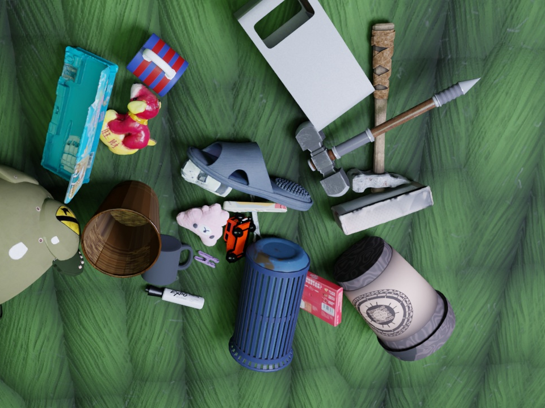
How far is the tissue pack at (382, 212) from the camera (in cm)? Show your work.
Edge pixels: (335, 221), (431, 190)
Physical span parallel to the image plane ≈ 19.8 cm
Span in the image = √((431 − 335)² + (221 − 190)²) = 101 px
Focal length ≈ 520 px
Depth = focal length × physical span ÷ span in the image = 520 × 19.8 ÷ 101 = 101.9 cm
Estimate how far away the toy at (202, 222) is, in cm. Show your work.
Edge pixels: (178, 213), (216, 242)
Physical span parallel to the image plane ≈ 9.4 cm
Span in the image = √((216 − 178)² + (242 − 213)²) = 48 px
Depth = focal length × physical span ÷ span in the image = 520 × 9.4 ÷ 48 = 101.8 cm
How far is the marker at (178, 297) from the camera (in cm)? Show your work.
Edge pixels: (145, 289), (204, 304)
Physical span parallel to the image plane ≈ 12.9 cm
Span in the image = √((204 − 145)² + (304 − 289)²) = 61 px
Depth = focal length × physical span ÷ span in the image = 520 × 12.9 ÷ 61 = 110.0 cm
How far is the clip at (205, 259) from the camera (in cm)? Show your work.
Edge pixels: (197, 251), (219, 262)
Physical span parallel to the image plane ≈ 5.1 cm
Span in the image = √((219 − 197)² + (262 − 251)²) = 25 px
Depth = focal length × physical span ÷ span in the image = 520 × 5.1 ÷ 25 = 106.1 cm
